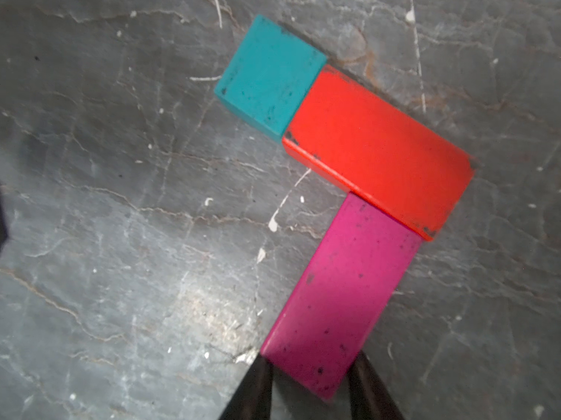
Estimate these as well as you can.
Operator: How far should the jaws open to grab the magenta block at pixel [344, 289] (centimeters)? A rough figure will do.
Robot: Approx. 3 centimeters
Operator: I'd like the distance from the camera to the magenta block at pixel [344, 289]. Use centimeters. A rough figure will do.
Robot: Approx. 8 centimeters
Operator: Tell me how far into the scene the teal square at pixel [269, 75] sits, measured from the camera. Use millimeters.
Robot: Approx. 85 millimeters
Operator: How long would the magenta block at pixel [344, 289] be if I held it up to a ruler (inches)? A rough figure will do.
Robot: Approx. 2 inches
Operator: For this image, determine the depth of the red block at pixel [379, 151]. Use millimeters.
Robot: Approx. 81 millimeters
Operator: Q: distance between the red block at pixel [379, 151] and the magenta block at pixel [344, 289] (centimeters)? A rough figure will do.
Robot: Approx. 4 centimeters
